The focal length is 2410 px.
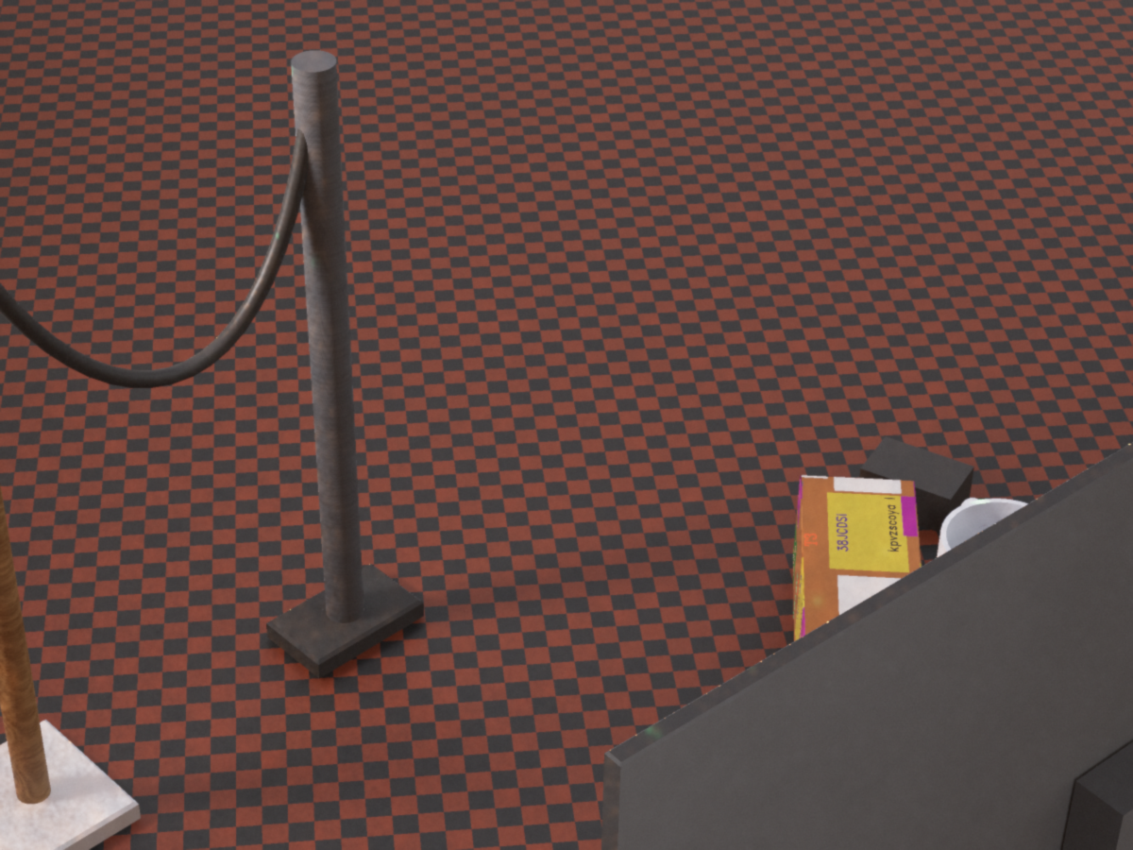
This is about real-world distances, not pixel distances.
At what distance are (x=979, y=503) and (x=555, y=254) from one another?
50.6 cm

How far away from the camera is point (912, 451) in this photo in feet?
5.165

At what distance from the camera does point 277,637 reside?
1455 millimetres

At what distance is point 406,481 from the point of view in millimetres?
1590

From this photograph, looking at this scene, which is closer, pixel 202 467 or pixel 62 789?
pixel 62 789

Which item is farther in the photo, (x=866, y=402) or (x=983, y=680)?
(x=866, y=402)

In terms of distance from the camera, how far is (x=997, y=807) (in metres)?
0.957

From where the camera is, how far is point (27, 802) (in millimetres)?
1333

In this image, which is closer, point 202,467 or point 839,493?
point 839,493

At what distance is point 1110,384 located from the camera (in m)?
1.686

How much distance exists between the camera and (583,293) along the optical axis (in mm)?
1769

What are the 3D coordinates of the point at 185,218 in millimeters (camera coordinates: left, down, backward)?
(291, -158, -1843)

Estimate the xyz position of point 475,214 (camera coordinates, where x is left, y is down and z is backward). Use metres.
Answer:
(0.070, -0.162, -1.853)

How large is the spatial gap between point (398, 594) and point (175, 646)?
0.456 ft

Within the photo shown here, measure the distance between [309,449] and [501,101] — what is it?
486 millimetres

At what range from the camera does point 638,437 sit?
163.1cm

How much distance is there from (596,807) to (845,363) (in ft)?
1.534
